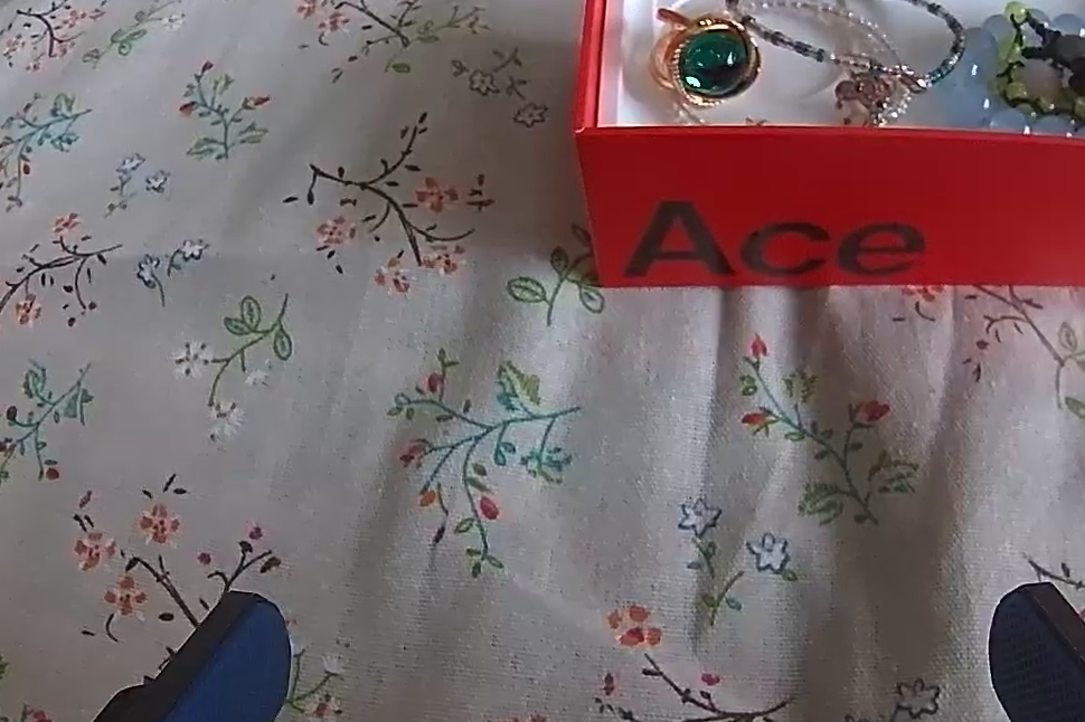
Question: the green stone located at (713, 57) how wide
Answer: approx. 17 mm

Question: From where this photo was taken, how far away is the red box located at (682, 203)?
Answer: approx. 180 mm

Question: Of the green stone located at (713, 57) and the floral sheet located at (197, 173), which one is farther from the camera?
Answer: the floral sheet

